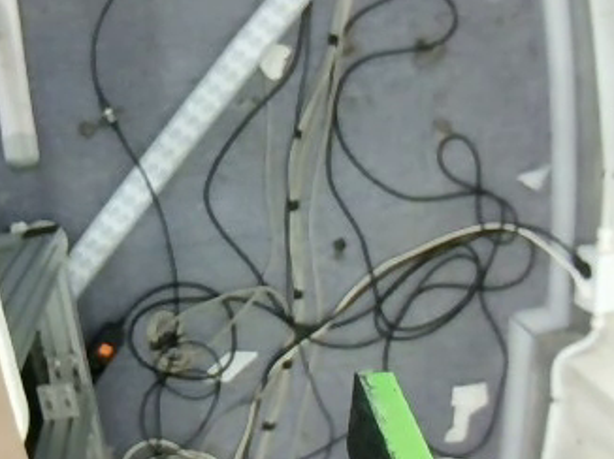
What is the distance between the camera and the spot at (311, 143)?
Somewhere near 4.1 ft.
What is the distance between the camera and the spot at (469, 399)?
Somewhere near 4.8 ft.
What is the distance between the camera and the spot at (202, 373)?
Somewhere near 4.3 ft.
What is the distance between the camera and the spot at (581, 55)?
Somewhere near 4.3 ft.
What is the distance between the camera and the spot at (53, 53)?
Somewhere near 3.7 ft.
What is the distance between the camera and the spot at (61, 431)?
Somewhere near 3.2 ft.
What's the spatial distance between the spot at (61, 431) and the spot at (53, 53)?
About 2.1 ft.
